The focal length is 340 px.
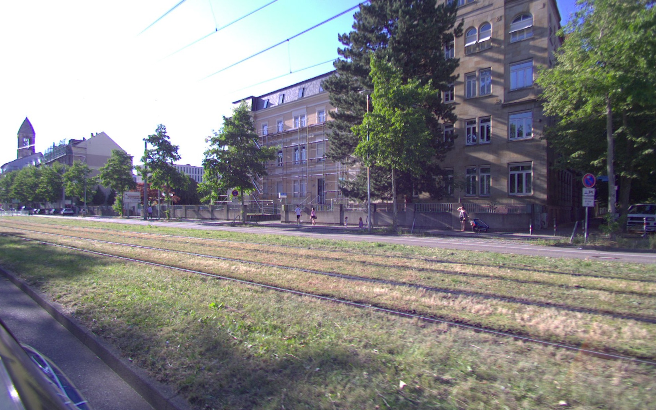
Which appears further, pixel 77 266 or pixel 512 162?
pixel 512 162

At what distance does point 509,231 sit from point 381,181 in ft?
30.3

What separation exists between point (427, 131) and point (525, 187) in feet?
46.5

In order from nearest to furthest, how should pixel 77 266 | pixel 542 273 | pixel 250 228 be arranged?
1. pixel 542 273
2. pixel 77 266
3. pixel 250 228

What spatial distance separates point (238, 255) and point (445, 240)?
40.1ft

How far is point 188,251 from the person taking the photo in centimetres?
1030

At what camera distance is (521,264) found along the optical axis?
8.32 metres

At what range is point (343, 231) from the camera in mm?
24812

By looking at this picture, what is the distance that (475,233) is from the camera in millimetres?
20674

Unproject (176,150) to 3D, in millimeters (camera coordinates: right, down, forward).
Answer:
(-18350, -6503, 42575)

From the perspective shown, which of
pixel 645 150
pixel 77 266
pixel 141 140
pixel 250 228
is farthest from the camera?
pixel 141 140

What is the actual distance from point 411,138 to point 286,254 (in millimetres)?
11368

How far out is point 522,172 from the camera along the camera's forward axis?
90.6ft

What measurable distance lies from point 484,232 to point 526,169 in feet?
34.9

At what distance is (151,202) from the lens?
57.8 m

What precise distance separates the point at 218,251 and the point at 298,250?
2.42 meters

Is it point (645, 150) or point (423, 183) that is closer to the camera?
point (645, 150)

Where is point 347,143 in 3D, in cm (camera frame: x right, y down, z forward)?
(202, -479, 2771)

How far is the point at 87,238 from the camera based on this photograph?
14.9 m

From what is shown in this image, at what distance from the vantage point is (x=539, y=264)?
837cm

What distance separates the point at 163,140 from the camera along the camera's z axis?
41.1 meters

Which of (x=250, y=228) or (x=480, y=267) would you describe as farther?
(x=250, y=228)

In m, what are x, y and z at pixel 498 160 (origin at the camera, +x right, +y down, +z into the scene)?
(14.71, -3.52, 28.57)
